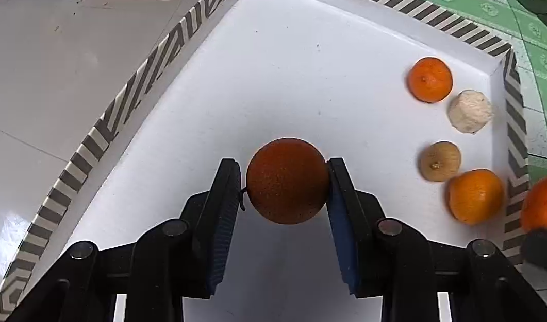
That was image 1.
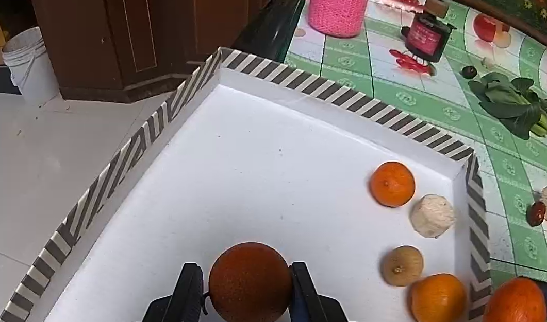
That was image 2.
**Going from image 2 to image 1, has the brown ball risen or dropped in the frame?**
risen

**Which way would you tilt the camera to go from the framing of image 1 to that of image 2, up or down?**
up

